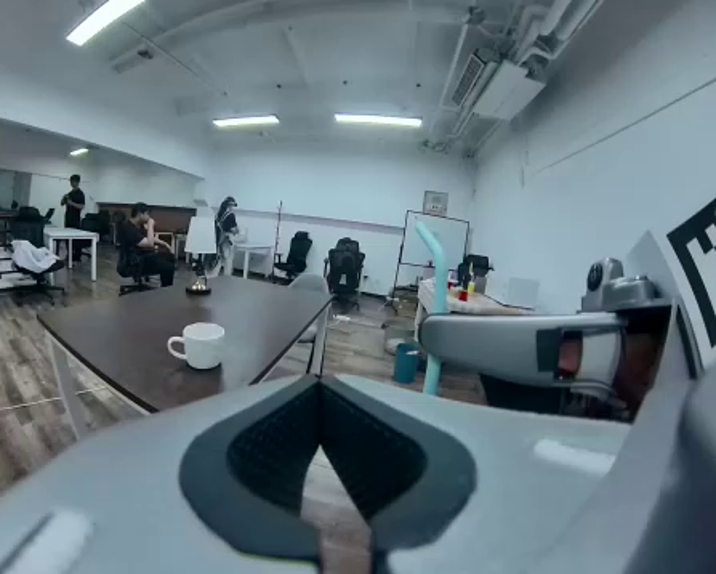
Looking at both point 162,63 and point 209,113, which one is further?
point 209,113

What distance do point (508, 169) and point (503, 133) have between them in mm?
602

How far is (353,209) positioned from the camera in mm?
4299

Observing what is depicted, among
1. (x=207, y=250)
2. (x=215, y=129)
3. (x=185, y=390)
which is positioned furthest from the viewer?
(x=215, y=129)

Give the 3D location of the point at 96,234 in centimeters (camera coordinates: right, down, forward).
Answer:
(-381.5, -65.1, 226.4)

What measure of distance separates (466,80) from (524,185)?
1.33 meters

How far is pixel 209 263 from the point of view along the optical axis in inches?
136.10

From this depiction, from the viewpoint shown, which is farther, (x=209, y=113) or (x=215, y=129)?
(x=215, y=129)

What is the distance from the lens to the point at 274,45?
6.425ft

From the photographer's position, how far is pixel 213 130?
405.5 cm

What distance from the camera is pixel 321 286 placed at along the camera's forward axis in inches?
72.52

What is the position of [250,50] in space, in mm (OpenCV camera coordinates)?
(-1253, -2991, 1992)

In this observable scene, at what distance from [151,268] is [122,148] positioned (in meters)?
2.34

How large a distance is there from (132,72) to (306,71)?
2866 mm

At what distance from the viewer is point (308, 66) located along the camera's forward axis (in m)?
2.36

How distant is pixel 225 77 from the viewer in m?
2.46

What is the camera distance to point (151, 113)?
8.270 feet

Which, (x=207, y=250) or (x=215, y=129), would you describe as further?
(x=215, y=129)

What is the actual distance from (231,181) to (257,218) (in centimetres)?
104.9

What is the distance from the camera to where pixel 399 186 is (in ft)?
13.67

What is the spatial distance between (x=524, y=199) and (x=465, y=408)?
3.24 meters

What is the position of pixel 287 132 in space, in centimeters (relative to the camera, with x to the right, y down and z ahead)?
(-132.5, -306.5, 403.5)

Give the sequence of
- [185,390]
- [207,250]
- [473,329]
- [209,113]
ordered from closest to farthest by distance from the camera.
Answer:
[473,329] → [185,390] → [207,250] → [209,113]
